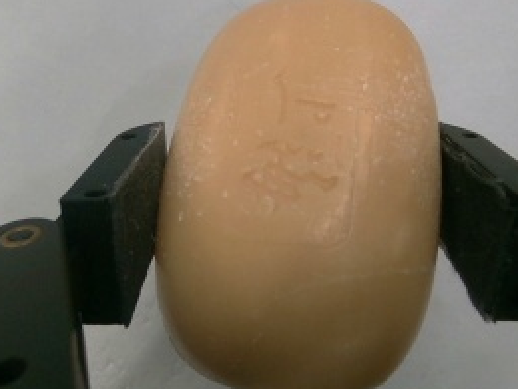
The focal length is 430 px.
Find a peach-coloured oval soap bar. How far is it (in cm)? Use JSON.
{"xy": [299, 218], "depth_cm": 7.6}
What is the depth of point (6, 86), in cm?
15.2
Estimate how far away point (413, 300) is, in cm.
8.0
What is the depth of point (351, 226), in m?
0.08
